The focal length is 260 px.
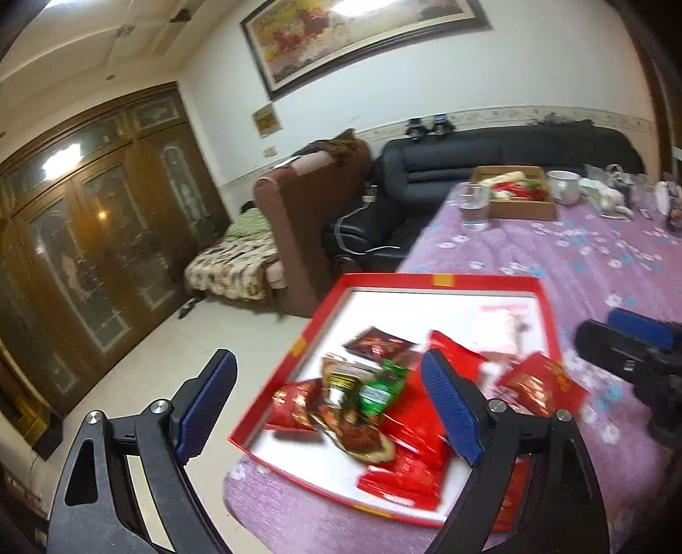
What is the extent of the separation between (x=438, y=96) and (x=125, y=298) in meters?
3.27

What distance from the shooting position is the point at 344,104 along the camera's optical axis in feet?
5.50

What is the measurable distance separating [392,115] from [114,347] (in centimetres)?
328.7

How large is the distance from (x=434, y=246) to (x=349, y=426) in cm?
33.8

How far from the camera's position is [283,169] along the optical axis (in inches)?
47.53

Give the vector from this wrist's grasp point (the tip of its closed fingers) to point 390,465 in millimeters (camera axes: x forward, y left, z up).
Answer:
(12, -43, -91)

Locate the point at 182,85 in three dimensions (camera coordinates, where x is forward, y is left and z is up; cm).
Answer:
(226.7, 184.8, 246.5)

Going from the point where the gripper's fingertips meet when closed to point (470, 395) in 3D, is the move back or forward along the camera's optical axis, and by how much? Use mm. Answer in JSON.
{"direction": "back", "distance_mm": 57}

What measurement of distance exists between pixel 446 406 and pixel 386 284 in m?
0.27

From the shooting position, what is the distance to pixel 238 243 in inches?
90.01

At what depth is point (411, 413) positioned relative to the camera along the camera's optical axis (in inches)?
6.18

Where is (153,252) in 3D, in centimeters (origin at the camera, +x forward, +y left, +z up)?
(239.4, 189.2, 29.7)

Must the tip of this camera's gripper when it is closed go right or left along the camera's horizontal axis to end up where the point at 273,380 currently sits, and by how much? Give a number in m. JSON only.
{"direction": "left", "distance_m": 0.052}

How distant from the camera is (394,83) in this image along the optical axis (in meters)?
1.40

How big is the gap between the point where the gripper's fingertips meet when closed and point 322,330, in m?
0.18

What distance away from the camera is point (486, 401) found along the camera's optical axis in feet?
0.23

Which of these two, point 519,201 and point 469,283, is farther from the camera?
point 519,201

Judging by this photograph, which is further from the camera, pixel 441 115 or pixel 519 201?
pixel 441 115

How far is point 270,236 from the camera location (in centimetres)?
210.2

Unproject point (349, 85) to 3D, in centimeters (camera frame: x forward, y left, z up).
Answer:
(155.7, -16.0, 143.6)

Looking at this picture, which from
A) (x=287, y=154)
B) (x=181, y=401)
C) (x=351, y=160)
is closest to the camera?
(x=181, y=401)

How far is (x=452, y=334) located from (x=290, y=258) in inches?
48.22

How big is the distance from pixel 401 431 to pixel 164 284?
3.00 metres

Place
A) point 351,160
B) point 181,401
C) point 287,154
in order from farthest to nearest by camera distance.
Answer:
point 287,154
point 351,160
point 181,401

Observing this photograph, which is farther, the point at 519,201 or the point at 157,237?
the point at 157,237

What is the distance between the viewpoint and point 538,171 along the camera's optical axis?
505mm

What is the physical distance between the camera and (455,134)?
1.30 m
